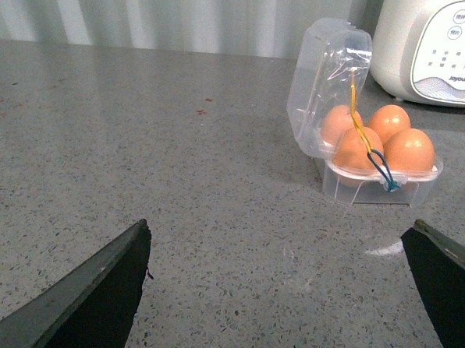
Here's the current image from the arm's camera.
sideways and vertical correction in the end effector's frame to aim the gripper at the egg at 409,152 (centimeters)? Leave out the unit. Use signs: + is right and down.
[+12.2, +4.7]
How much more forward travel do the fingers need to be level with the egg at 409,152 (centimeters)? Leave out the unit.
14.5
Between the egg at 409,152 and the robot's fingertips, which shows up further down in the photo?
the robot's fingertips
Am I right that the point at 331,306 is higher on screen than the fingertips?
no
